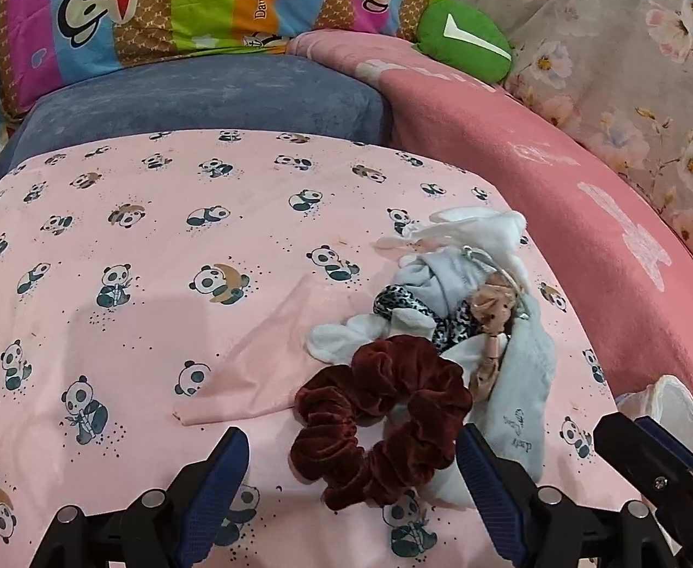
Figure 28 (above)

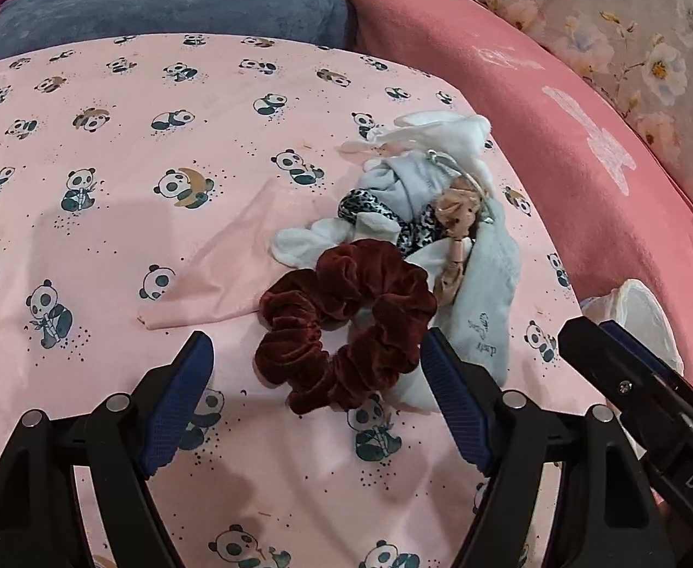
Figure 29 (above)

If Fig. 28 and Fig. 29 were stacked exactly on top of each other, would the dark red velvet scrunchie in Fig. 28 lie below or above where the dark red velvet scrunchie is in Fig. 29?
Below
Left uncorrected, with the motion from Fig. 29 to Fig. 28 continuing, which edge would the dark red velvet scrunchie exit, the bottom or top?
Bottom
